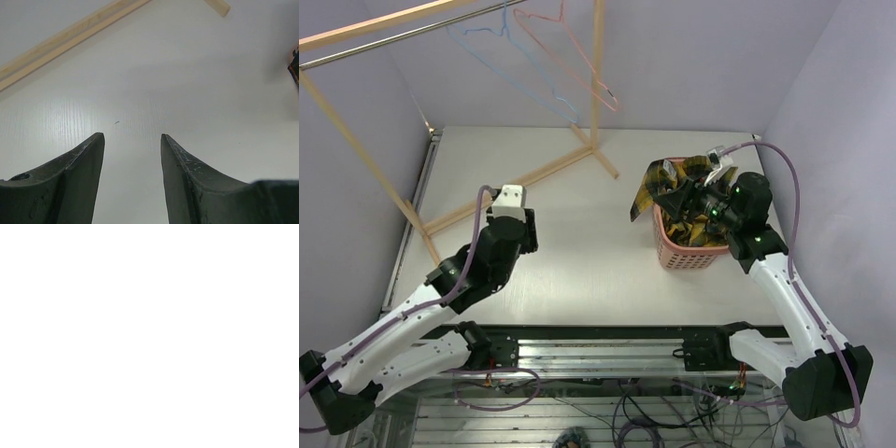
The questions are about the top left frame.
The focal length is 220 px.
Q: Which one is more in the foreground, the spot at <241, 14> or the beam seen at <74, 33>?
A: the beam seen at <74, 33>
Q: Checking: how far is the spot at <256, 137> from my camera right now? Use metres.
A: 0.400 metres
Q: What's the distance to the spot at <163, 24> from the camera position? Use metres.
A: 0.463 metres
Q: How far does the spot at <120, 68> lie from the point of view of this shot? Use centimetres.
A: 41.8 centimetres
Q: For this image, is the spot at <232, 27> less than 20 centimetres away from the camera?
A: no
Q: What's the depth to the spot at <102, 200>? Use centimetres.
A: 33.9 centimetres
